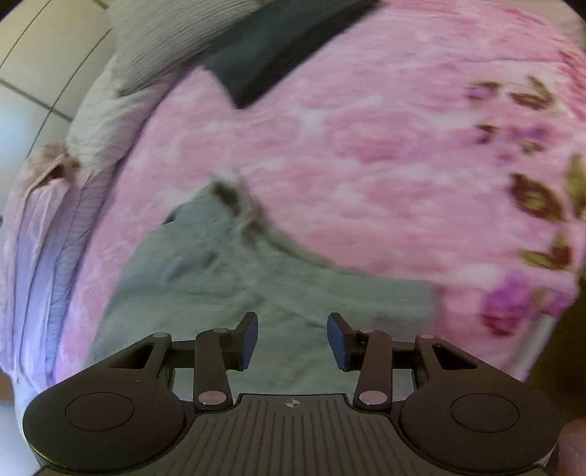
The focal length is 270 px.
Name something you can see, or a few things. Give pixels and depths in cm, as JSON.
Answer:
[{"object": "pink rose-patterned bedspread", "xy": [366, 153], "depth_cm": 27.5}]

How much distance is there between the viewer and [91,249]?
546mm

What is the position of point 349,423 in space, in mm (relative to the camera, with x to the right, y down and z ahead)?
(12, 36, 50)

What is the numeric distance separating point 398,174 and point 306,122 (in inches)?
5.82

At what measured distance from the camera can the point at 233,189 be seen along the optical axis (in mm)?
320

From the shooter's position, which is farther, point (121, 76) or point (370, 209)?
point (121, 76)

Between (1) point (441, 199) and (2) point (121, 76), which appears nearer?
(1) point (441, 199)

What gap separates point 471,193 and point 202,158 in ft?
1.264

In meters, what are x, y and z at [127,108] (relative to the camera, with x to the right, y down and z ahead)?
(-0.408, -0.356, 0.509)

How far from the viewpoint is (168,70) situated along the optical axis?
49.7 centimetres

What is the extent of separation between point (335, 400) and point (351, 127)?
0.990 feet

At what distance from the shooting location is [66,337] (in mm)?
550

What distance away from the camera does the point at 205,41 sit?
457 millimetres

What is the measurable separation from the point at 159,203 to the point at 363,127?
0.359 meters

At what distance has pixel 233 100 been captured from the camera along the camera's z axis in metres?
0.384

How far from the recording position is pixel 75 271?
540 mm

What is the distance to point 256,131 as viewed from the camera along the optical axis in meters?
0.368

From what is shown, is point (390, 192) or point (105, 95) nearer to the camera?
point (390, 192)
